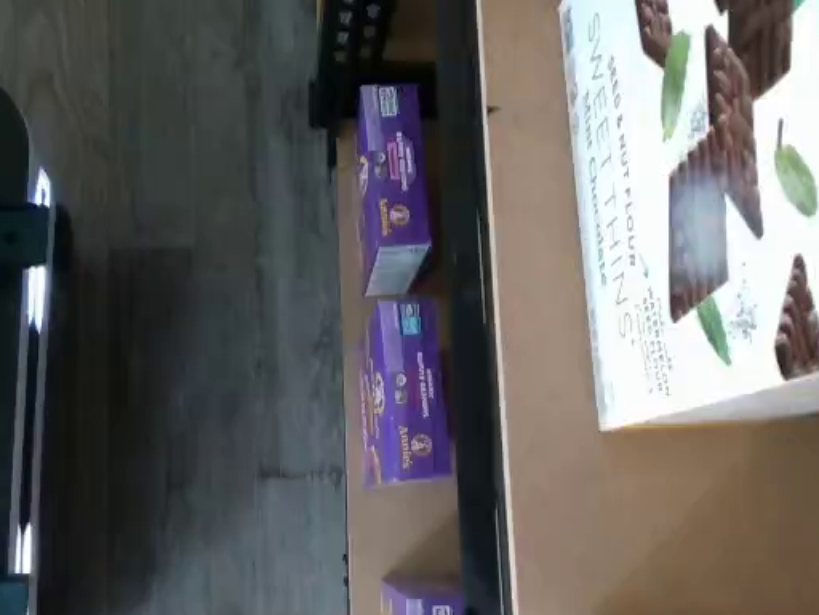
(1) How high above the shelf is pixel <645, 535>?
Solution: about 0.0 cm
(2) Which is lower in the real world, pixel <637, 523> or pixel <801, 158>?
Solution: pixel <637, 523>
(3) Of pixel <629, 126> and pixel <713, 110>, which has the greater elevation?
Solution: pixel <713, 110>
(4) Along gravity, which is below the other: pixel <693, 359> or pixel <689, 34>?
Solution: pixel <693, 359>
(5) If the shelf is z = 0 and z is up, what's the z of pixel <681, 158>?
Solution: about 8.5 cm
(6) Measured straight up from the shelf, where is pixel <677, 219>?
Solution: about 7.8 cm
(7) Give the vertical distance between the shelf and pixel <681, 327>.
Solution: about 7.1 cm
